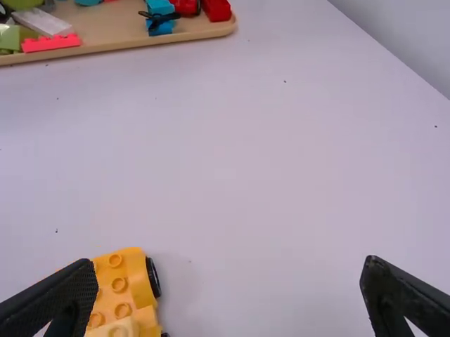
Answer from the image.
lateral/vertical alignment correction for the block at (43, 43)
[millimetres] Answer: 227 mm to the left and 68 mm up in the end effector's frame.
What's the along-axis gap between the gripper tips and the block at (43, 43) in millimetres? Answer: The block at (43, 43) is 300 mm ahead.
